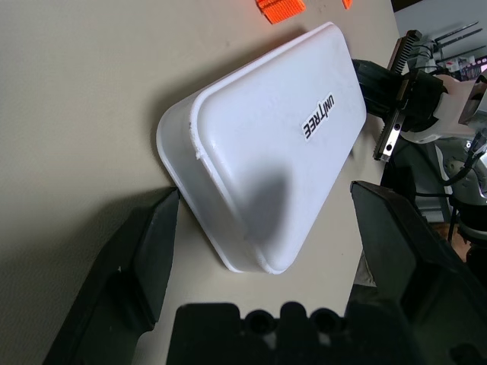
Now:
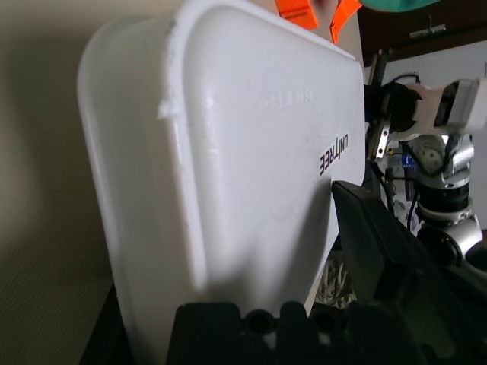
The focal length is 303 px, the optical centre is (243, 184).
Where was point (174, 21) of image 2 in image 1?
moved
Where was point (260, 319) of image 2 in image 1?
on the gripper
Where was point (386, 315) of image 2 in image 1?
on the gripper
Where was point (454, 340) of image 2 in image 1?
on the gripper
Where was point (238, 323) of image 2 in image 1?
on the gripper
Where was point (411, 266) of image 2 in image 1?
on the gripper
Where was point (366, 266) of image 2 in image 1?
on the gripper
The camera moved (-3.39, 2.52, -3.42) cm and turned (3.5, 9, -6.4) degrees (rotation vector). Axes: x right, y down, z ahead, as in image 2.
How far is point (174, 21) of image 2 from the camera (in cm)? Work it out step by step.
In image 1: it moved, so can't triangulate
Depth by eye ≈ 6.1 cm
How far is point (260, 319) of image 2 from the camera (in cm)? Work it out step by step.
In image 1: it moves with the camera, so can't triangulate
Depth by eye ≈ 6.5 cm
